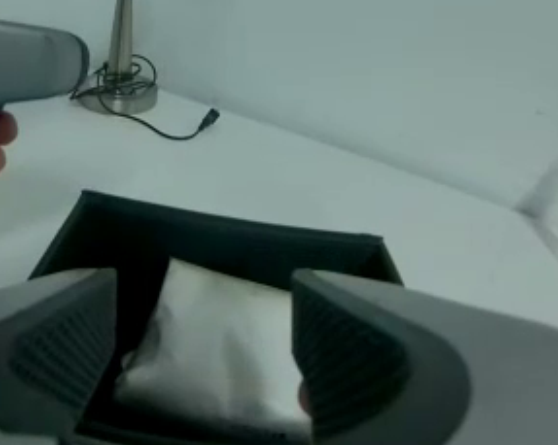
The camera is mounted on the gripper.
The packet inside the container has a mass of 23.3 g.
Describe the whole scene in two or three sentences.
A gripper with two ribbed, dark-padded jaws reaches over an open black box holding a shiny, pale packet. The box sits on a white surface beside a plain wall, and a metallic stand with a dark cable coiled around it is in the background. Part of another grey device, with fingertips beneath it, shows at the left edge.

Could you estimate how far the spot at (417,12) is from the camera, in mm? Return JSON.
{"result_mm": 379}

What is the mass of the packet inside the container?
The packet has a mass of 23.3 g.

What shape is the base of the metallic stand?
Round, like a disc

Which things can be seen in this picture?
There is an open black box, a pale packet, a metallic stand, a dark cable, gripper jaws, and part of a grey device with fingertips near it.

